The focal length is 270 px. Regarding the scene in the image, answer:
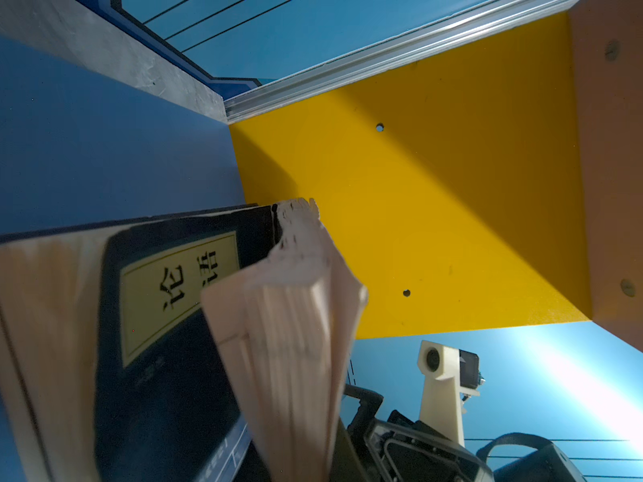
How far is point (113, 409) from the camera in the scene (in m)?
0.079

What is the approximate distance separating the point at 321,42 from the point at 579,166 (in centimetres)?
42.0

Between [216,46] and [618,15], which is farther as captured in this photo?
[216,46]

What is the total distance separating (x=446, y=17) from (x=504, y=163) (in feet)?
1.371

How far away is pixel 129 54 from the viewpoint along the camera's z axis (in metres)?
0.312

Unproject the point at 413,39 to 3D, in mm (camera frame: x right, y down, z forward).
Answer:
(164, -343, 501)

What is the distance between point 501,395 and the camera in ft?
1.944

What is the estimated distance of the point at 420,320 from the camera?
0.779 feet

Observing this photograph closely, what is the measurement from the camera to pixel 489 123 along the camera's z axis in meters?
0.204

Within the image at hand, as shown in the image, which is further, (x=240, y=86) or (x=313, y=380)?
(x=240, y=86)

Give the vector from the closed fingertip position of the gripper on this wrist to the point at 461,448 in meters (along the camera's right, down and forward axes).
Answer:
(0.111, 0.093, 0.116)

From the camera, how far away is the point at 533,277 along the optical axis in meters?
0.217

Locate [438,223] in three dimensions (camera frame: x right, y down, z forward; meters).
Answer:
(0.090, -0.013, 0.222)

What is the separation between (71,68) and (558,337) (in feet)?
2.477

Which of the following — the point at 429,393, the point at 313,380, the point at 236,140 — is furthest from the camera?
the point at 429,393

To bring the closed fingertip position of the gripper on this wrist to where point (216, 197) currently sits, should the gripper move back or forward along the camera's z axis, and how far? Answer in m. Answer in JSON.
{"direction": "forward", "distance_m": 0.103}

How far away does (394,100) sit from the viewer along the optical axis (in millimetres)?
211

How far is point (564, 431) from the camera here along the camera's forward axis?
58.1 cm

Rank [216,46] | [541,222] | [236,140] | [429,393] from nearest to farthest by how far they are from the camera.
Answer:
[541,222]
[236,140]
[429,393]
[216,46]

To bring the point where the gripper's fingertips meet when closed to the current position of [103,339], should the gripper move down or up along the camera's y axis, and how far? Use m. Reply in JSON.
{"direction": "up", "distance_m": 0.022}

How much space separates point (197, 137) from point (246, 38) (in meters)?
0.311

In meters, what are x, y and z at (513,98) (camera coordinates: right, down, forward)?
(0.133, -0.093, 0.199)

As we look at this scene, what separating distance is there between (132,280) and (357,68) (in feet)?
1.865

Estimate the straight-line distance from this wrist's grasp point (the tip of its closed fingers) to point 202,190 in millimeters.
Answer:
141

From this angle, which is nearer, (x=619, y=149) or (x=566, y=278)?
(x=619, y=149)

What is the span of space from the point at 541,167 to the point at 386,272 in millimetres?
128

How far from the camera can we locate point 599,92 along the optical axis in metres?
0.175
